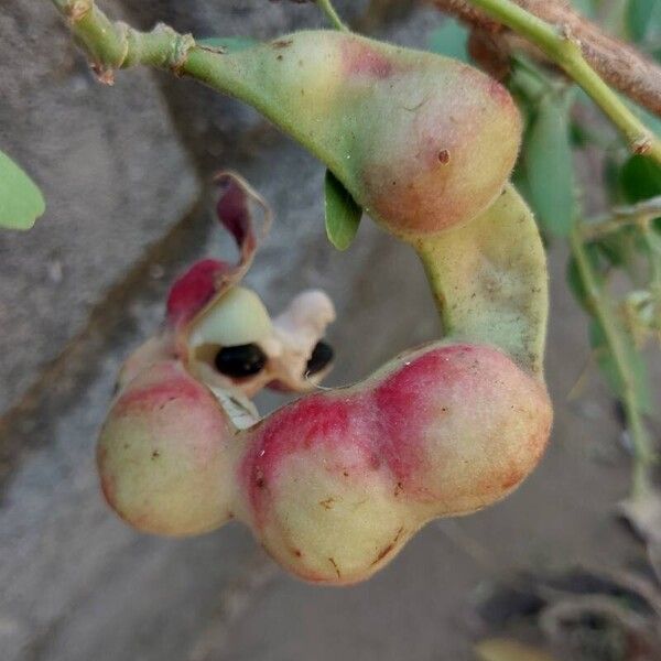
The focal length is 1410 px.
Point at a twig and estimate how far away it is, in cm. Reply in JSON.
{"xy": [620, 366], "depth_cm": 21.8}
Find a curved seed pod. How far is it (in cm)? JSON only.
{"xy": [356, 432], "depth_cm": 14.7}
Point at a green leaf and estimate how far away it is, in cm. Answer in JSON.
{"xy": [551, 164], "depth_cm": 20.4}
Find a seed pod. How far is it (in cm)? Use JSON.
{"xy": [386, 123], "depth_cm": 14.4}
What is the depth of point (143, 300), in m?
0.222
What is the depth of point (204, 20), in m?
0.193
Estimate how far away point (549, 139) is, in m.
0.203
